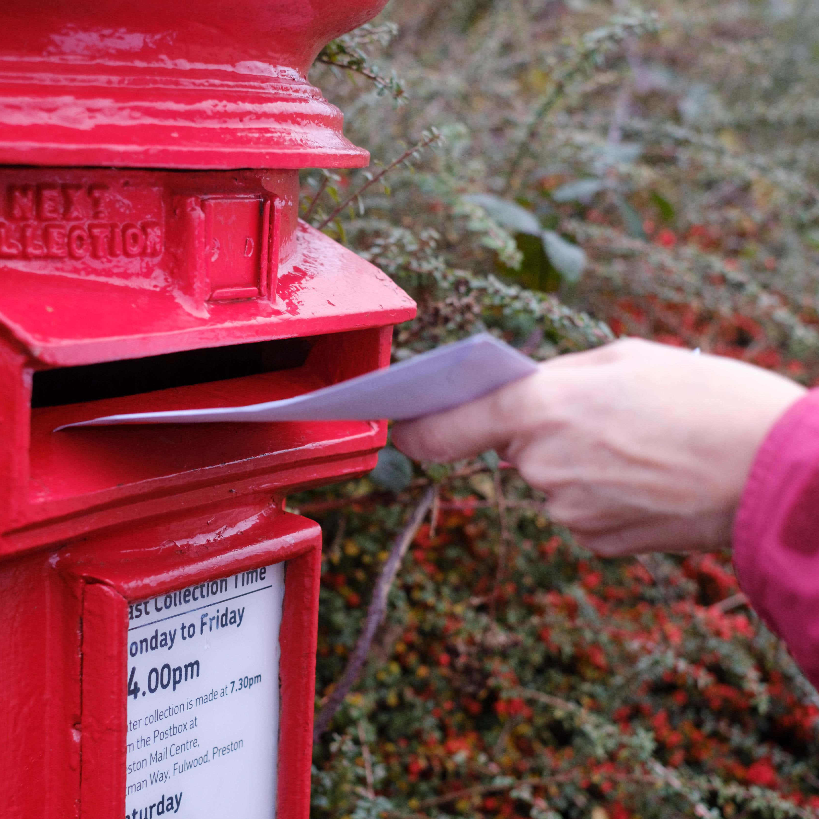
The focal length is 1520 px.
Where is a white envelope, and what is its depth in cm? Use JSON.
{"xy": [374, 391], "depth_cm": 52.3}
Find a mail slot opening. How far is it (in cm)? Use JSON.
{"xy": [165, 371], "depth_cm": 64.9}
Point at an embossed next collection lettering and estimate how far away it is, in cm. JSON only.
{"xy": [53, 228], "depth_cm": 54.8}
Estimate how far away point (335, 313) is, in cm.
60.5
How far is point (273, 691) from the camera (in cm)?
68.4
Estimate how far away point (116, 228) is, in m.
0.559
